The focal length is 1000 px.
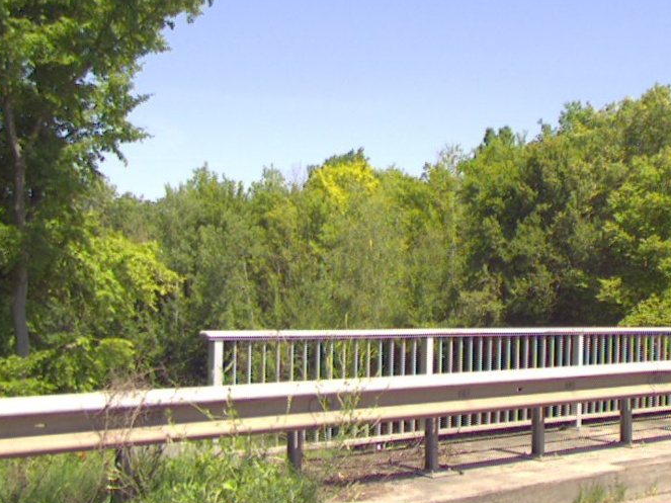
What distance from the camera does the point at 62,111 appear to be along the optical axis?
16.1 metres

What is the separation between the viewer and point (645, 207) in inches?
1615

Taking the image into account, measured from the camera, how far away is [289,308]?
60356 millimetres

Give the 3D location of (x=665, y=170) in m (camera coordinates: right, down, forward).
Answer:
(13.43, -3.15, 42.01)

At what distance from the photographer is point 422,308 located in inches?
1906

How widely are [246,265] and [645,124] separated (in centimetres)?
2763

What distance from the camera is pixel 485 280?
48.2m

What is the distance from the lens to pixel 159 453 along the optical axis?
255 inches

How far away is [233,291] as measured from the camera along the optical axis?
67728 millimetres

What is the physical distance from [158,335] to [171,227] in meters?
7.56

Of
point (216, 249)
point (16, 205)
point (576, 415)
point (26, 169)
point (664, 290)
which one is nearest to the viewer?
point (576, 415)

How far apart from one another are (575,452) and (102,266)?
40.8ft

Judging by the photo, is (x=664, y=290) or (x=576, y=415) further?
(x=664, y=290)

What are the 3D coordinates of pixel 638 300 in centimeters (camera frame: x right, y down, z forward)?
(1179, 188, 3992)

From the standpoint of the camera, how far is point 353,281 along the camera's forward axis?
5100cm

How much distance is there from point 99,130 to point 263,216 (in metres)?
57.1

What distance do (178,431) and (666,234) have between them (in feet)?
122

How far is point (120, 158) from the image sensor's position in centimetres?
1546

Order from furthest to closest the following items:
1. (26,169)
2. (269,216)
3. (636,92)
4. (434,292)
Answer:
(269,216) → (636,92) → (434,292) → (26,169)

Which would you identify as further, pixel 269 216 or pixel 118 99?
pixel 269 216

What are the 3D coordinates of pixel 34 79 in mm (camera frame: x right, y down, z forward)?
(-4453, -2440, 14780)

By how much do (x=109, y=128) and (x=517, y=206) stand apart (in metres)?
34.0

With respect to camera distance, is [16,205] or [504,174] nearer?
[16,205]
